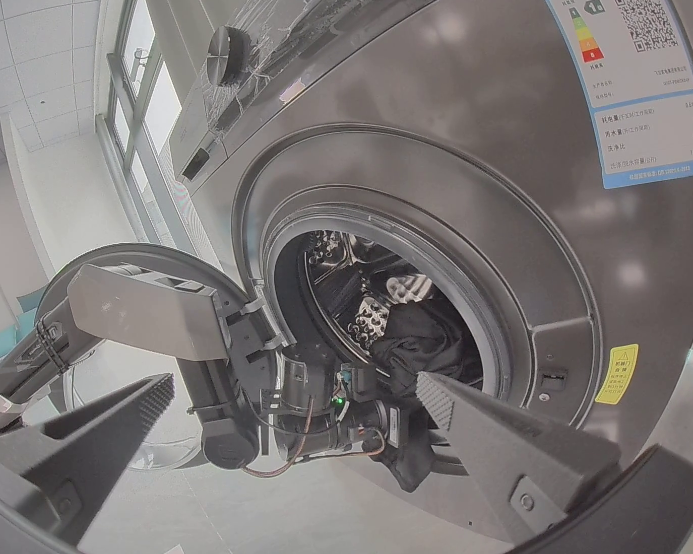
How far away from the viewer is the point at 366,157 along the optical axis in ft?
0.56

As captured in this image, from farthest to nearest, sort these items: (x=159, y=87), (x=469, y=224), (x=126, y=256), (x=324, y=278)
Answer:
(x=159, y=87)
(x=324, y=278)
(x=126, y=256)
(x=469, y=224)

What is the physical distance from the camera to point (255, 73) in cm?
16.5

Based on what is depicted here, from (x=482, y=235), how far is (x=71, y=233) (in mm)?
4036

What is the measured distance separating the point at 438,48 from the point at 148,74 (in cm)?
245.9

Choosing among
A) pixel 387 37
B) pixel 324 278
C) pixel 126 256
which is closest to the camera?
pixel 387 37

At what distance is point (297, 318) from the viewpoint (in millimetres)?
409

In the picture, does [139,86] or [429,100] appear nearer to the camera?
[429,100]

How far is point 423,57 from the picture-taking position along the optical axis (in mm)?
109

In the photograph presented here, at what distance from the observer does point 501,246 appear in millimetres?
149

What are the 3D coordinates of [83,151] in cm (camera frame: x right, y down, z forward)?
(-347.6, -162.7, 212.1)

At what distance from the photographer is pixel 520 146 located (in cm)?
11.1

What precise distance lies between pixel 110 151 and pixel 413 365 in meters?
4.18

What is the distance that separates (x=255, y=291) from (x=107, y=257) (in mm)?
243

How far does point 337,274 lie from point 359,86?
0.51m

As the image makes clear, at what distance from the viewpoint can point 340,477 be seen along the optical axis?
0.57 m

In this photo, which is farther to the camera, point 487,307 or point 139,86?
point 139,86

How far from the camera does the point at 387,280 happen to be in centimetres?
64.6

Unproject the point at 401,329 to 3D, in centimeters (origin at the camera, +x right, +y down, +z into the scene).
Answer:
(9.3, 8.7, 43.9)

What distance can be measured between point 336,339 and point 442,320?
179mm

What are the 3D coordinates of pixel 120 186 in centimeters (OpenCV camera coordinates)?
(-301.7, -117.8, 255.0)

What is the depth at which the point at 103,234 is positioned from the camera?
247.2 cm

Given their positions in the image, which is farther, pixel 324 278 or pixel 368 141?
pixel 324 278
